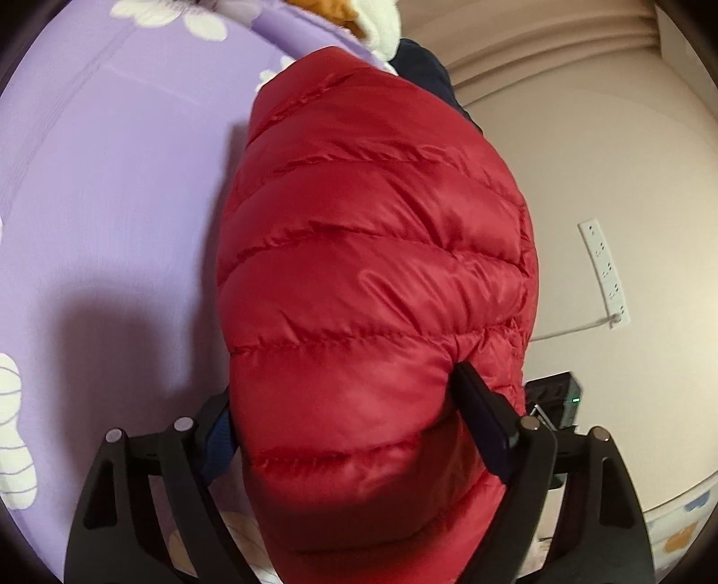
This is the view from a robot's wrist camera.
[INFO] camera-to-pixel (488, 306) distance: 4.2 inches
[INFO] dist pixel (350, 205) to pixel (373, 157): 1.0 inches
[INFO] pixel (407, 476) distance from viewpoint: 3.1 inches
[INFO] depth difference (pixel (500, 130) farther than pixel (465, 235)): 37.8 inches
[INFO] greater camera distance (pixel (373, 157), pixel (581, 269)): pixel (581, 269)
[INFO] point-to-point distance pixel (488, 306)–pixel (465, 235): 1.2 inches
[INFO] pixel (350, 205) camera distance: 3.5 inches
